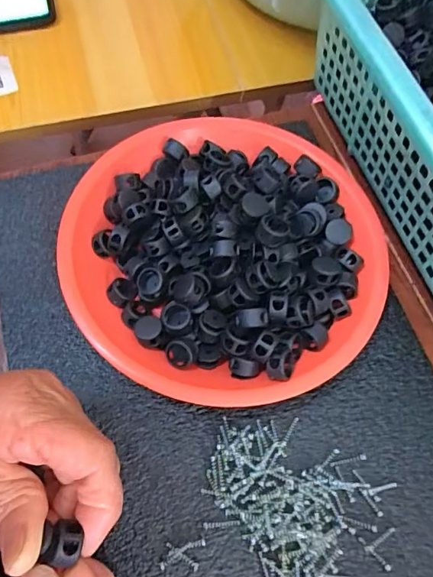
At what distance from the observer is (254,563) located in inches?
8.99

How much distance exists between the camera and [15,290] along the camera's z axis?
27.7 centimetres

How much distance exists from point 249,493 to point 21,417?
13.5 cm

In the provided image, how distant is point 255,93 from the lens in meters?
0.455

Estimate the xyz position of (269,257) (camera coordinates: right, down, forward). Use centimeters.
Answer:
(2.8, -1.5, 26.4)

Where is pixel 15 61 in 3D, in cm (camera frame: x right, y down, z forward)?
(-20.3, -22.2, 45.1)

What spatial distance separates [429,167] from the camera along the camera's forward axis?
0.277 metres

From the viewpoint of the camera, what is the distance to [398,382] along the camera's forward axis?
0.284 m

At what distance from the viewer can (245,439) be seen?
25.0cm

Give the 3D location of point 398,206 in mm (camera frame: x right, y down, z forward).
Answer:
(118, -51, 325)

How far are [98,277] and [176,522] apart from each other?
0.490 feet

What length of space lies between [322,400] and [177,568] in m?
0.124

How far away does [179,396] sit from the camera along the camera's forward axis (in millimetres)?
238

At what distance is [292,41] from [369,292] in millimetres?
298

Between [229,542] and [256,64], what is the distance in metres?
0.434

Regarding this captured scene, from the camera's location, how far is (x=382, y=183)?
1.099 ft

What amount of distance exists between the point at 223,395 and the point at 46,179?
0.646 feet

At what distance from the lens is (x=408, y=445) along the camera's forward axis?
0.266 m
